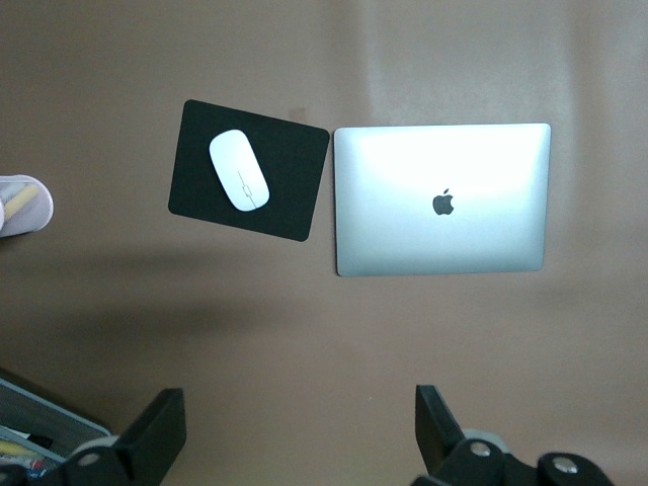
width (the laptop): 20.8 cm
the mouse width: 5.5 cm
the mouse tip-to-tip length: 11.0 cm
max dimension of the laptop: 30.1 cm
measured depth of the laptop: 55.5 cm
